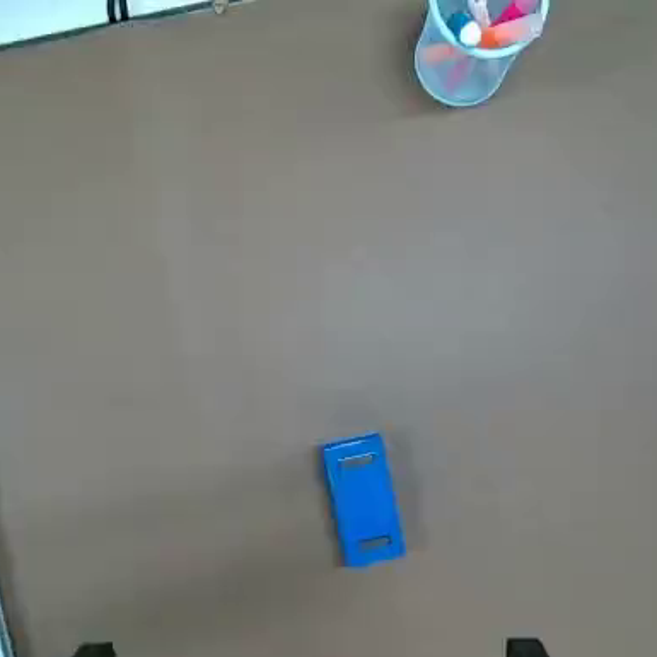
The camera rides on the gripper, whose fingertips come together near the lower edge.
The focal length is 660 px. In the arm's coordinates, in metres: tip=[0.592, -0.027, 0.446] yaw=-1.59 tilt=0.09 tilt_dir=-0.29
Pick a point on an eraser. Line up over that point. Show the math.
Eraser: at (364, 499)
Where the gripper would land: (333, 465)
Error right in the image ~ 0.026 m
Error up in the image ~ -0.029 m
Image right, in the arm's axes = (cos(yaw), sin(yaw)) = (cos(-1.59), sin(-1.59)) = (-0.019, -1.000)
Image up, in the arm's axes = (-sin(yaw), cos(yaw)) = (1.000, -0.019)
Move = error right * image right + error up * image up = 0.026 * (-0.019, -1.000) + (-0.029) * (1.000, -0.019) = (-0.029, -0.025) m
Target = tip + move = (0.592, -0.027) + (-0.029, -0.025) = (0.563, -0.052) m
Distance to move = sqrt((-0.029)**2 + (-0.025)**2) = 0.038 m
Already lined up (within 0.02 m)? 0.038 >= 0.02, so no
